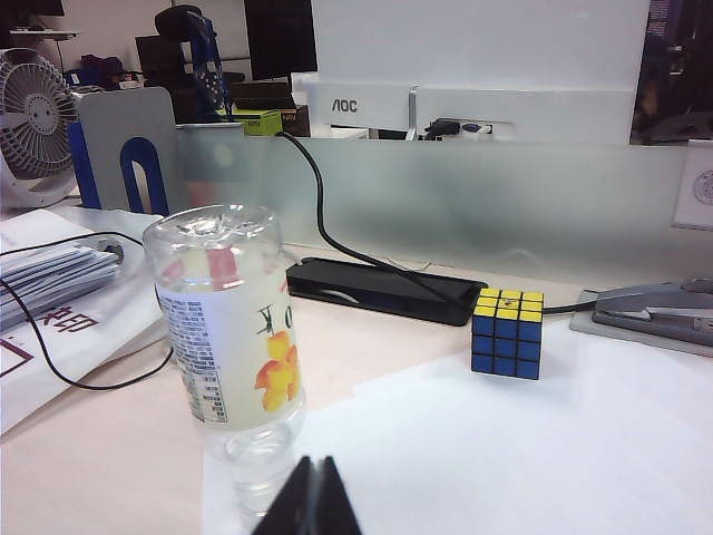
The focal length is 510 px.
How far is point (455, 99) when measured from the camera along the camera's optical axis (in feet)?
2.45

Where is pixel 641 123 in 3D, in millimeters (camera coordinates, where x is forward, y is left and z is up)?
(638, -349, 179)

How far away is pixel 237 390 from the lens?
10.17 inches

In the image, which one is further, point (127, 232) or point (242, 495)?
point (127, 232)

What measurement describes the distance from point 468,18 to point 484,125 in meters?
0.15

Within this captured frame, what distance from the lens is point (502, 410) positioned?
40.6 centimetres

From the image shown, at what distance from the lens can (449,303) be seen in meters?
0.55

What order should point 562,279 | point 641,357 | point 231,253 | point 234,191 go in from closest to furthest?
point 231,253 → point 641,357 → point 562,279 → point 234,191

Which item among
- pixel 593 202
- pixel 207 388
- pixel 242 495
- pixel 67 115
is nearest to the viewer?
pixel 207 388

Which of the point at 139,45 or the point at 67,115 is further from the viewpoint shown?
the point at 139,45

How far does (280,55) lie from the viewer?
387.9cm

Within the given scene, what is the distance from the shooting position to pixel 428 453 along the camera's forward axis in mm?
369

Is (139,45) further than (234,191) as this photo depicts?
Yes

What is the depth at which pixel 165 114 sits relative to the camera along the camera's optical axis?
2.495 ft

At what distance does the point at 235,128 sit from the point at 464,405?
0.53 m

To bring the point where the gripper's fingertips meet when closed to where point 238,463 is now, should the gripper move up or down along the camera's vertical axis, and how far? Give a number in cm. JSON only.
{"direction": "down", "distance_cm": 7.5}

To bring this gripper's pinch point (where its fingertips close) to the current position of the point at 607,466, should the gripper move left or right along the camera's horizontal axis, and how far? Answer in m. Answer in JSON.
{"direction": "right", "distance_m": 0.176}

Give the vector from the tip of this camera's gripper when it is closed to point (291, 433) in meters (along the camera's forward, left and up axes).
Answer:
(0.198, 0.032, -0.059)

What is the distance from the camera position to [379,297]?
0.58 meters

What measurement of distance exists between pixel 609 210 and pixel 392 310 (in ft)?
0.86

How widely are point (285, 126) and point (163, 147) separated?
0.31m

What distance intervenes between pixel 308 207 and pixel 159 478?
0.46 metres

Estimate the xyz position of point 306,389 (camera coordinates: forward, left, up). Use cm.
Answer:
(44.7, 4.9, -10.9)

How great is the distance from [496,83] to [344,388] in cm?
49.4

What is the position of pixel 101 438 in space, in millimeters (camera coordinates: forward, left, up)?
(404, 207, -137)

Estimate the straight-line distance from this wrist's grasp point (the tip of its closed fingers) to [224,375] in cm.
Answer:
17.0

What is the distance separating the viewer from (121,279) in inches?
23.17
